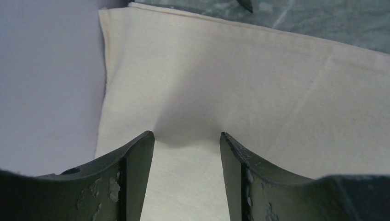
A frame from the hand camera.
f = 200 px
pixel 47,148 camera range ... 17 centimetres
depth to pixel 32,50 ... 14 centimetres
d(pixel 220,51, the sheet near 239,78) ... 2 centimetres
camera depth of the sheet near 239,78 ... 14 centimetres
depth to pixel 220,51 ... 14 centimetres
